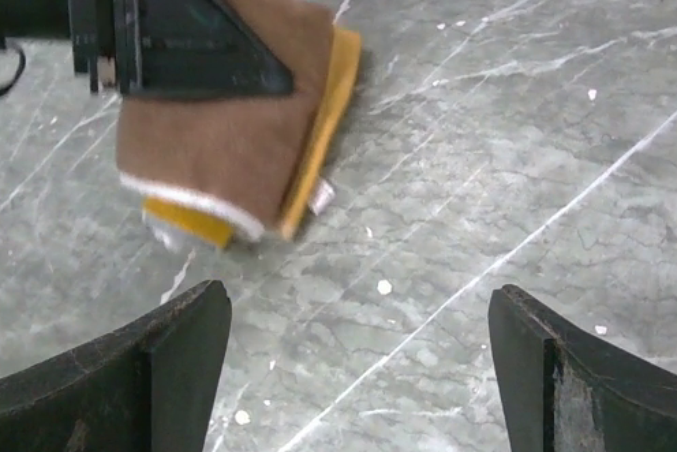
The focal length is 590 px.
Does the tiny white tag appear on the right-hand side relative to the gripper?
No.
How far forward along the tool axis does the tiny white tag sit relative to the gripper's fingertips?
About 13.3cm.
